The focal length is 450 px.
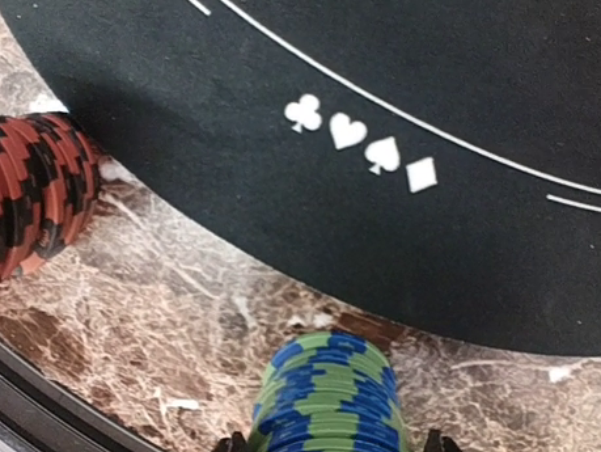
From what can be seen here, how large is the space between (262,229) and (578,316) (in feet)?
0.310

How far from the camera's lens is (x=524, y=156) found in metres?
0.103

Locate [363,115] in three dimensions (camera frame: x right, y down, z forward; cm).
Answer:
(1.5, -2.6, 10.5)

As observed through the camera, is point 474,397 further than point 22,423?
No

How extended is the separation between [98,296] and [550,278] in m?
0.133

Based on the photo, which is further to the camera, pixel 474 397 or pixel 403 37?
pixel 474 397

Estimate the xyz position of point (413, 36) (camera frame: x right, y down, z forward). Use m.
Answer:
(0.026, -0.046, 0.099)

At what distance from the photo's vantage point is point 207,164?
0.112 meters

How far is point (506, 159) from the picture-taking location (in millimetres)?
104

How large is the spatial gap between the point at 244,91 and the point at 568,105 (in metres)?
0.083

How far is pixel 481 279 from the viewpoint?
0.113m

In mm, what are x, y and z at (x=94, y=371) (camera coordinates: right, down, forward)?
(-71, 49, 137)

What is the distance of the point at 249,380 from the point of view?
0.429 feet

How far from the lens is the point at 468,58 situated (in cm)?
9.8

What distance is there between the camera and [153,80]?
108 mm

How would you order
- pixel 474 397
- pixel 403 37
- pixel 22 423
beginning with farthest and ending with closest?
1. pixel 22 423
2. pixel 474 397
3. pixel 403 37

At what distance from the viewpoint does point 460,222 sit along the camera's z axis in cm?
10.9

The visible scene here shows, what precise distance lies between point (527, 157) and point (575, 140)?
0.015 metres

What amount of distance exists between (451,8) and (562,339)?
9.8cm

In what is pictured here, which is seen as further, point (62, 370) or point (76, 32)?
point (62, 370)

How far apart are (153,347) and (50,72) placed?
8.8 cm

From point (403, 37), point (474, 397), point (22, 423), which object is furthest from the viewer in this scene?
point (22, 423)

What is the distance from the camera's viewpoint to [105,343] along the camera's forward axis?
5.26 inches
